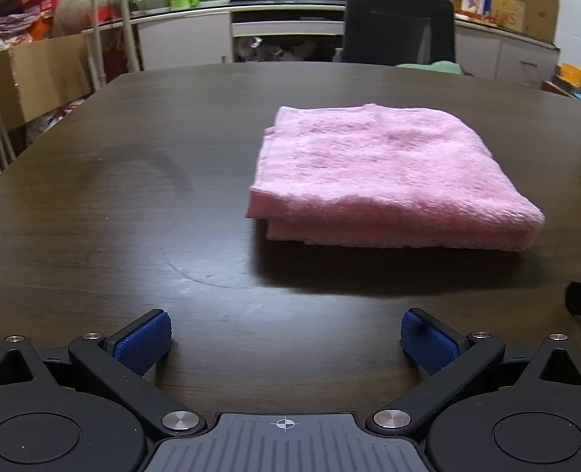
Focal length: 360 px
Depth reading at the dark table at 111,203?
23.5 cm
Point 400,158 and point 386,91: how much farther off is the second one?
20.9 cm
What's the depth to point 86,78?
142.6 cm
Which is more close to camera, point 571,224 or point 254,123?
point 571,224
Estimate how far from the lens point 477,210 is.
17.0 cm
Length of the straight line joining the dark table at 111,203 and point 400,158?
20.3 cm
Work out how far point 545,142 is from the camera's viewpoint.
33.9 cm
